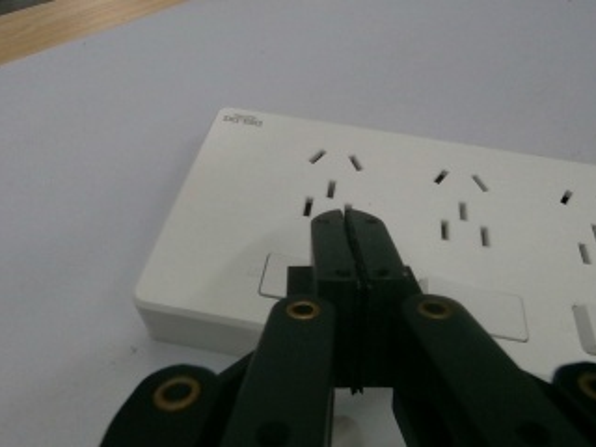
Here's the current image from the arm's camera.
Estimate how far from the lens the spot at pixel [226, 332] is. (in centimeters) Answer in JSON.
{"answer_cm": 11.2}
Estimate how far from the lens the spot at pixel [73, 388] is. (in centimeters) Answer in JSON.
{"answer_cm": 11.8}
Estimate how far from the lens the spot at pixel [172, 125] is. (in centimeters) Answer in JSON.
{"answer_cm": 18.7}
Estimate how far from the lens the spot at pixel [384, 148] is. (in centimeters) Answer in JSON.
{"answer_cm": 14.9}
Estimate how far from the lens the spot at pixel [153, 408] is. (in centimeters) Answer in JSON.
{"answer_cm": 5.5}
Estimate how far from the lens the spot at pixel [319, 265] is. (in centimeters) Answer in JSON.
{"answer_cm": 8.4}
